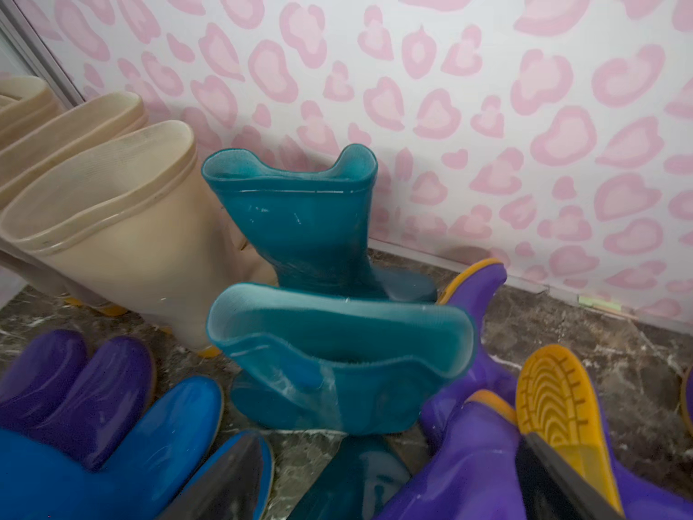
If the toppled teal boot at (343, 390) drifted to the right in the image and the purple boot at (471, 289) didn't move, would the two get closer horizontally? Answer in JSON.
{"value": "yes"}

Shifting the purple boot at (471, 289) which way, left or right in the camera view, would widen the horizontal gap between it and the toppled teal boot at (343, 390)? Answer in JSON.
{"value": "right"}

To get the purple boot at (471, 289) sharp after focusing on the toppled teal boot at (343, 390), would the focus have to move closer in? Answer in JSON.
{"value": "no"}

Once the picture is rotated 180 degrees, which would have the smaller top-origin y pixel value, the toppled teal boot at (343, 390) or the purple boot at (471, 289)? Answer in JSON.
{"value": "the toppled teal boot"}

